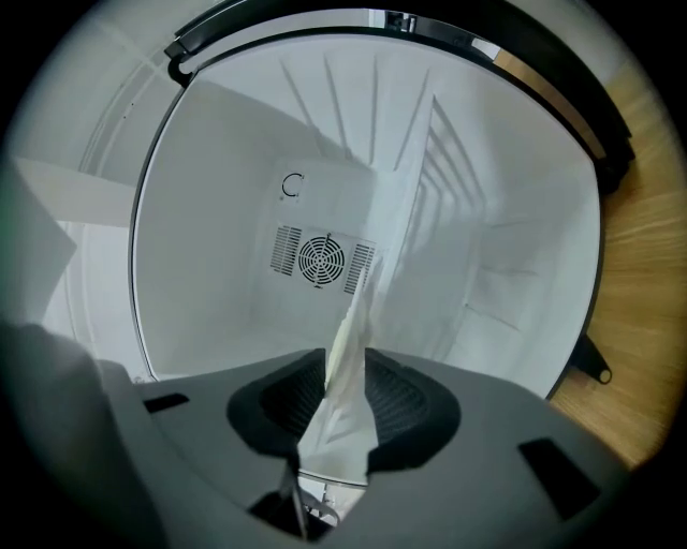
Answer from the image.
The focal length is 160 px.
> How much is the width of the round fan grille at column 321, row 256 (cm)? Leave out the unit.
7.8
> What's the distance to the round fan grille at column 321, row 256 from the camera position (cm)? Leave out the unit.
26.6
